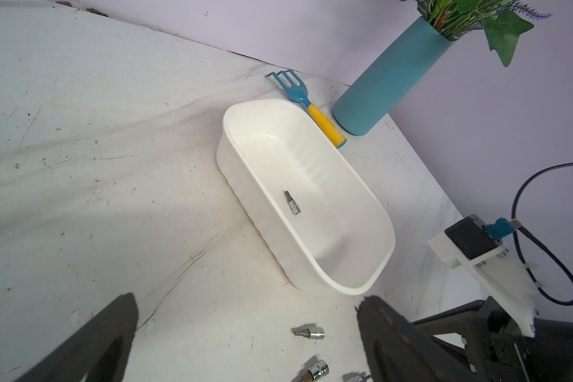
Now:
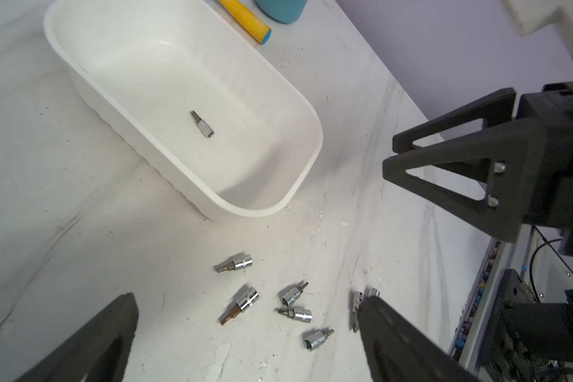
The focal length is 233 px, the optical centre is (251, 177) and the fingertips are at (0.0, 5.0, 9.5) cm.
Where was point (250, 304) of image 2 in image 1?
[320, 376]
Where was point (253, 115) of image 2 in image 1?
[330, 205]
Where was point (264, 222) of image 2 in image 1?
[333, 302]
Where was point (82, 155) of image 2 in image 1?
[210, 206]
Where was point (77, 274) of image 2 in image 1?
[196, 298]
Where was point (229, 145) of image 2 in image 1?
[310, 225]
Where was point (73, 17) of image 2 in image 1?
[234, 116]
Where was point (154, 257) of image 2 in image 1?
[248, 303]
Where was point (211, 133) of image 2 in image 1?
[298, 211]
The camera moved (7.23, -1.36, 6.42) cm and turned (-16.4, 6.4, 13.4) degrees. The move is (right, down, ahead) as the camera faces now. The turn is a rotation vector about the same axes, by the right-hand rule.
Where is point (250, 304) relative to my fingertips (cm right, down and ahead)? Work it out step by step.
Same point in image 1: (320, 376)
Lens distortion: small
Without the rotation = (320, 376) rotated by (16.4, -6.4, -13.4) degrees = (313, 264)
Parallax in x = 313 − 250 = 63 px
Pixels from centre = 313 − 251 = 62 px
Depth = (focal length × move right − pixels from centre × move ahead) / parallax = (233 × 7.23 − 62 × 6.42) / 63 = (1684.59 − 398.04) / 63 = 1286.55 / 63 = 20.4 cm
Right of the camera ≈ -0.1 cm
Down from the camera ≈ 10.6 cm
From the fingertips = (right, down, depth) − fingertips = (-0.1, 10.6, 20.4) − (0.0, 5.0, 9.5) = (-0.1, 5.6, 10.9) cm
Would closing now pinch that exact spot? no
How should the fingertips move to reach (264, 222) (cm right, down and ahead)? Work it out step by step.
Same point in image 1: (333, 302)
Lens distortion: small
Without the rotation = (333, 302) rotated by (16.4, -6.4, -13.4) degrees = (315, 207)
Parallax in x = 315 − 264 = 51 px
Pixels from centre = 315 − 251 = 64 px
Depth = (focal length × move right − pixels from centre × move ahead) / parallax = (233 × 7.23 − 64 × 6.42) / 51 = (1684.59 − 410.88) / 51 = 1273.71 / 51 = 25.0 cm
Right of the camera ≈ 1.4 cm
Down from the camera ≈ 4.6 cm
From the fingertips = (right, down, depth) − fingertips = (1.4, 4.6, 25.0) − (0.0, 5.0, 9.5) = (1.4, -0.4, 15.5) cm
Would closing now pinch that exact spot? no
